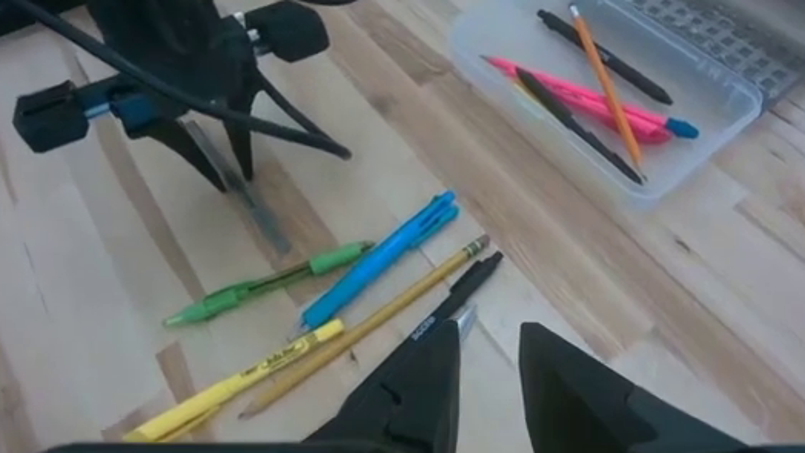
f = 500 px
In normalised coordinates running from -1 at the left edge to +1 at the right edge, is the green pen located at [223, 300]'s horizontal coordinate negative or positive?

negative

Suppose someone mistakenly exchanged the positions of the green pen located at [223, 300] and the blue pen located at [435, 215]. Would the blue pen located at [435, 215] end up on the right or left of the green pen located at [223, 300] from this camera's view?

left

